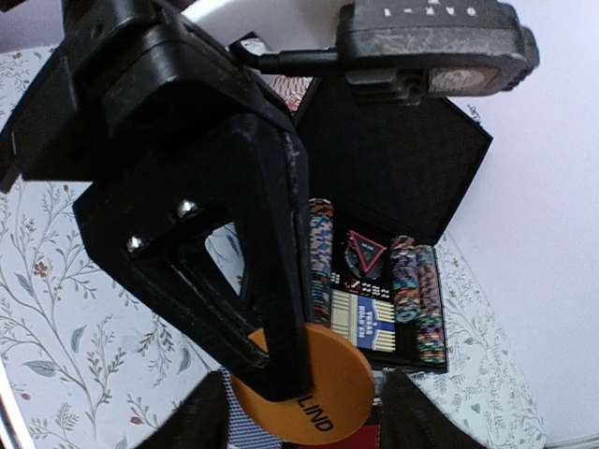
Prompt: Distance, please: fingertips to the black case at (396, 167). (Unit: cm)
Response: About 38.7 cm.

